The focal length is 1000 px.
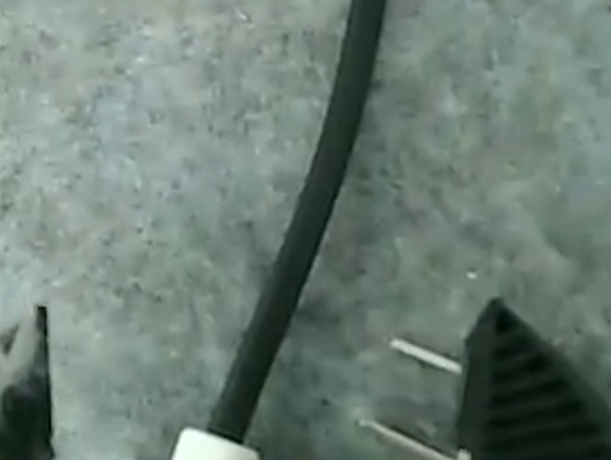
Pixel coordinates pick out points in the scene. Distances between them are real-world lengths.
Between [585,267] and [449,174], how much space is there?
0.95 inches

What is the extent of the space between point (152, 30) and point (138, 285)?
0.150 ft

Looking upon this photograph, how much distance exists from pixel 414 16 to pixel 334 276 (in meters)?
0.045

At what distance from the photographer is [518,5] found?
0.168m

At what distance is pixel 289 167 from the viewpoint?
0.167 meters

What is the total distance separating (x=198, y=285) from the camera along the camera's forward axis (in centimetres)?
16.5

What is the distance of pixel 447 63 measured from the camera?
0.549 feet

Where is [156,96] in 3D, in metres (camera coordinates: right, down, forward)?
(-0.026, -0.023, 0.172)

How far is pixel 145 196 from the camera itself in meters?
0.169

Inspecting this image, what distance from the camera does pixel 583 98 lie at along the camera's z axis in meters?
0.164

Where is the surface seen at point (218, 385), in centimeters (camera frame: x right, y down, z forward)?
(-1.4, 2.5, 16.2)

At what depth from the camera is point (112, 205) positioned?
6.67 inches

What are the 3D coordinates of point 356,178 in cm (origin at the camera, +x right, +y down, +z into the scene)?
(0.8, -0.8, 16.6)

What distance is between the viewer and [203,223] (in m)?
0.167

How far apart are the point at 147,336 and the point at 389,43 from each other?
6.3 cm

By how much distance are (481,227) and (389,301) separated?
0.018 metres

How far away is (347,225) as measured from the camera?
164 mm
